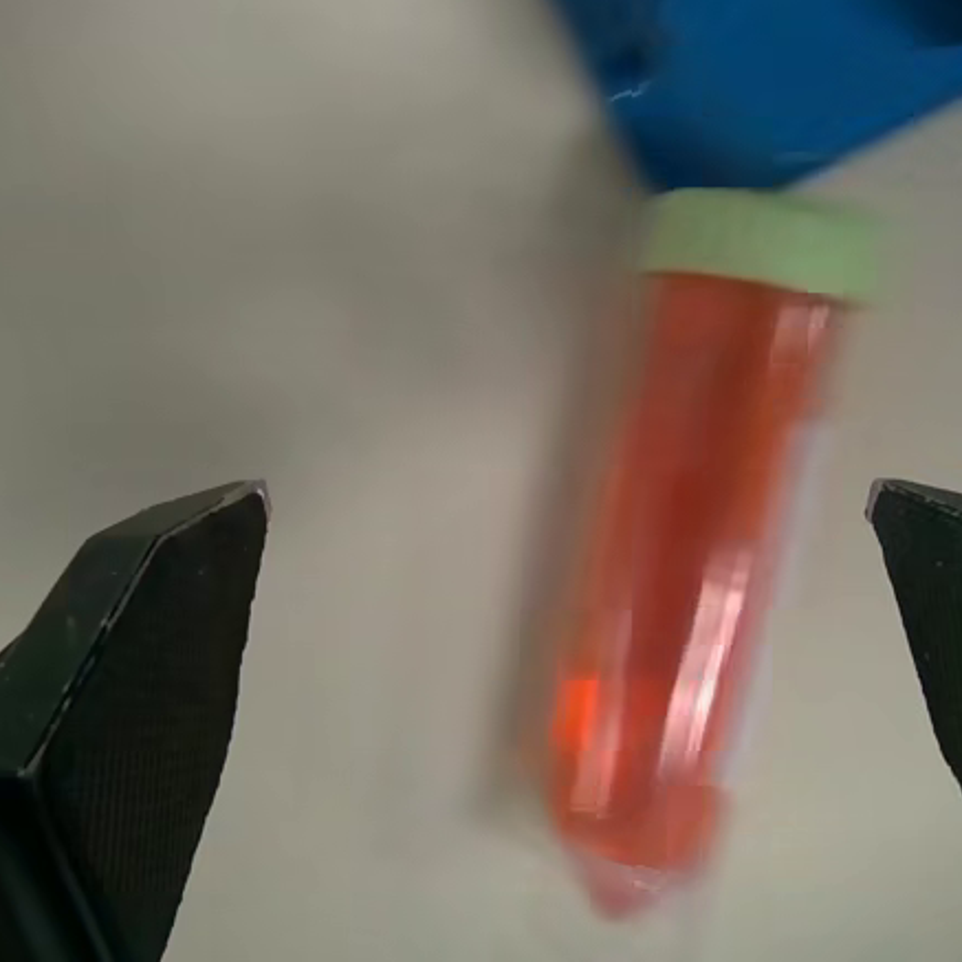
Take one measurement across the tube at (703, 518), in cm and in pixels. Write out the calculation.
True size ~ 12.2 cm
Endpoints: (622, 912), (771, 192)
Apparent size = sqrt((771 - 622)**2 + (912 - 192)**2) = 735 px
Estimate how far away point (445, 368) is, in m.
0.15
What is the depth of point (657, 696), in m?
0.13
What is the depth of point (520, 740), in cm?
15.4
